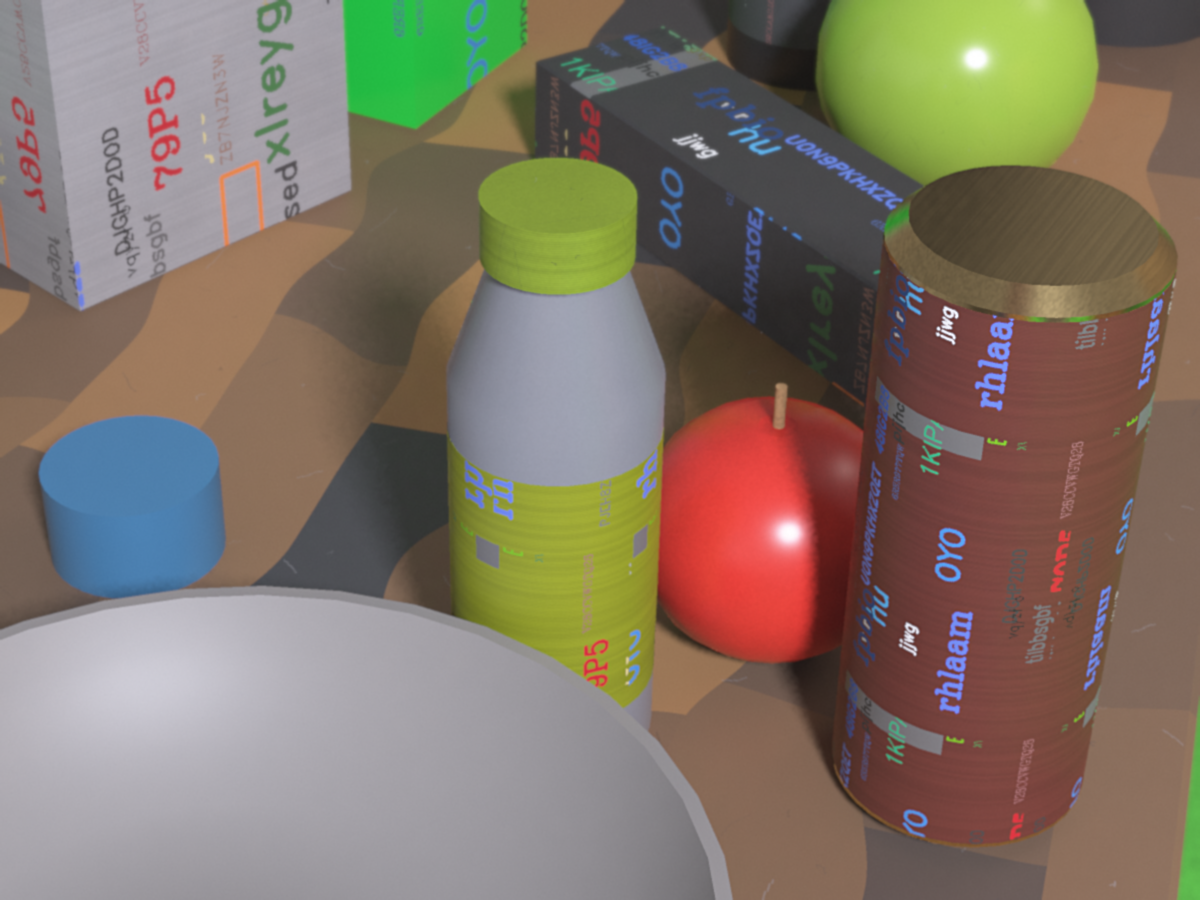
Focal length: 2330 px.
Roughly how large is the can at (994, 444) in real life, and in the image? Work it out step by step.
Real span ≈ 13.8 cm
Edges: (922, 839), (1045, 167)
Span in the image = √((1045 - 922)² + (839 - 167)²) = 683 px
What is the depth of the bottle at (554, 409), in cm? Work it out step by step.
Real span ≈ 10.1 cm
Edges: (546, 654), (563, 158)
Span in the image = √((563 - 546)² + (654 - 158)²) = 496 px
Distance = focal length · real span / span in the image = 2330 · 10.1 / 496 = 47.4 cm
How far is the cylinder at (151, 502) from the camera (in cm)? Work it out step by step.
Real span ≈ 4.0 cm
Edges: (46, 518), (221, 493)
Span in the image = √((221 - 46)² + (518 - 493)²) = 177 px
Distance = focal length · real span / span in the image = 2330 · 4.0 / 177 = 52.7 cm
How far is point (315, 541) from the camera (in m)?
0.562
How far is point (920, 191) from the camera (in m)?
0.431
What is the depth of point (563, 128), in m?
0.699
